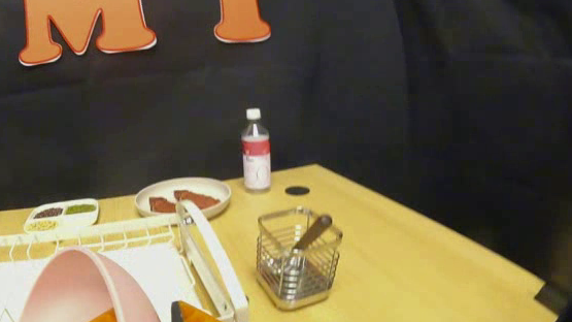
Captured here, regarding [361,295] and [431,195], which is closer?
[361,295]

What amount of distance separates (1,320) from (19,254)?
19.6 cm

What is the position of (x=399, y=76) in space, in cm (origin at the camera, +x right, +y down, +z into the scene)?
(37.9, -28.6, 99.8)

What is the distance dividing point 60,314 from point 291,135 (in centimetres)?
80.1

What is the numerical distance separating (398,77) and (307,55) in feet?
1.039

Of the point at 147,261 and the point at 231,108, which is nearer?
the point at 147,261

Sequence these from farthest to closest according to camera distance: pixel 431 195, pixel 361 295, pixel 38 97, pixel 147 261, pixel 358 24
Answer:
1. pixel 431 195
2. pixel 358 24
3. pixel 38 97
4. pixel 147 261
5. pixel 361 295

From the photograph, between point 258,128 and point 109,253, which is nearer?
point 109,253

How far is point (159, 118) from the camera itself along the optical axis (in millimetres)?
772

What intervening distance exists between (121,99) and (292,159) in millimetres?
488

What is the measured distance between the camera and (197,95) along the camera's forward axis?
798 millimetres

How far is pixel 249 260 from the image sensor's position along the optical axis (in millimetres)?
482

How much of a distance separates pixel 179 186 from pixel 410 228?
1.685 feet

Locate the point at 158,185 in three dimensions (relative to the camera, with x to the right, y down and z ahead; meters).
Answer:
(-0.284, 0.063, 0.717)

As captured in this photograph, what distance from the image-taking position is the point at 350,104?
3.171 ft

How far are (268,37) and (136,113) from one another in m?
0.412

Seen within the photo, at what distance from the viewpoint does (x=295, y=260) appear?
1.180ft

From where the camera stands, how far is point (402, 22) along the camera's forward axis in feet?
3.113

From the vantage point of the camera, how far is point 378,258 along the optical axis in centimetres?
47.4

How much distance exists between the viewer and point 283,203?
70.7cm

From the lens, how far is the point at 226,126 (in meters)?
0.845

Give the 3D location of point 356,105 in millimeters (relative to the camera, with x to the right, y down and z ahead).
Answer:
(215, -178, 972)

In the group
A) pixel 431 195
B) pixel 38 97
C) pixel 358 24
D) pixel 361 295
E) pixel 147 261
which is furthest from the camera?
pixel 431 195
